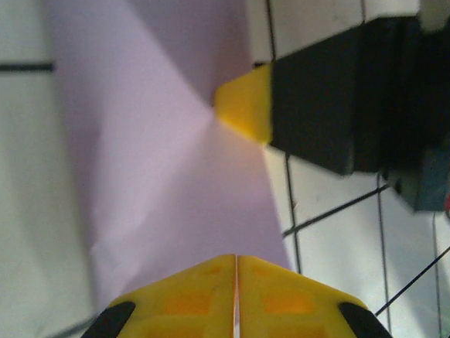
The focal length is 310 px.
gripper has to go right for the lilac paper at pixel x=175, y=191?
A) Yes
B) No
B) No
Let me know the depth of the lilac paper.
A) 31.4 cm
B) 46.5 cm
C) 21.2 cm
D) 14.3 cm
D) 14.3 cm
